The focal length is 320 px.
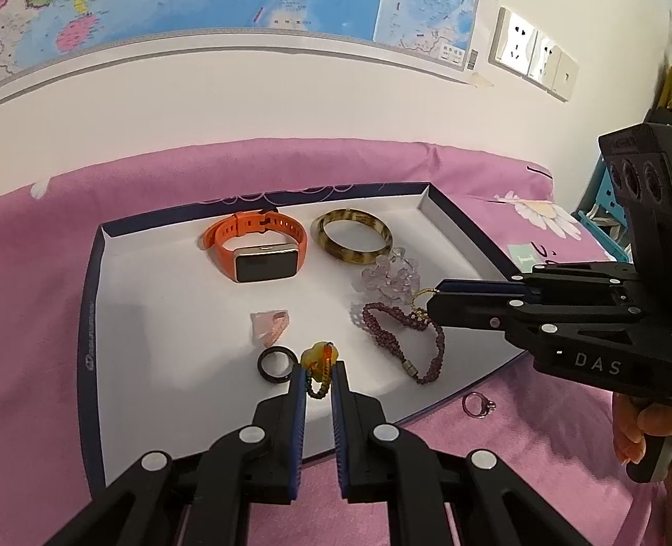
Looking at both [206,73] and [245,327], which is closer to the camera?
[245,327]

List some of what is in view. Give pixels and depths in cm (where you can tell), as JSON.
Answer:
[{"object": "white tray", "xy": [147, 330], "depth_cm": 16.3}, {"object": "pink ring", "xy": [270, 324]}, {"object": "stone", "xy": [479, 404], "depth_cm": 17.2}, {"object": "purple bead bracelet", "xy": [396, 330]}, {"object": "black ring", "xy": [277, 365]}, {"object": "brown bangle", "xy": [353, 237]}]

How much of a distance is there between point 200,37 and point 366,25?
158mm

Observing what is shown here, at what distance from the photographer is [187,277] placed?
19.9cm

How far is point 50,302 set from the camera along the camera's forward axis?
16.0 centimetres

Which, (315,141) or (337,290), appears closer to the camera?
(337,290)

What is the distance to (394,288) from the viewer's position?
0.214m

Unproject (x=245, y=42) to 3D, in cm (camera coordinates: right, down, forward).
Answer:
(-7.5, -20.5, 21.8)

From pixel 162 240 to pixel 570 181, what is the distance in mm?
846

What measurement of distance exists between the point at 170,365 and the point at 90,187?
0.637 ft

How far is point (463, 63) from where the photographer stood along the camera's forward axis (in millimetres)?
311

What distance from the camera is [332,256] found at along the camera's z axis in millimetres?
240

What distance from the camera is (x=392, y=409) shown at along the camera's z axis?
0.161 m

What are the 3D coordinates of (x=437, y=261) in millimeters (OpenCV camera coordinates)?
(87, -11, 263)

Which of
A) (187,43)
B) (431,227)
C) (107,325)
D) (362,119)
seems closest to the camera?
(107,325)

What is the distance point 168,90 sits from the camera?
218 millimetres

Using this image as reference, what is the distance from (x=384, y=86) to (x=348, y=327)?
26.6 cm

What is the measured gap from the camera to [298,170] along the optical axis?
30.6cm
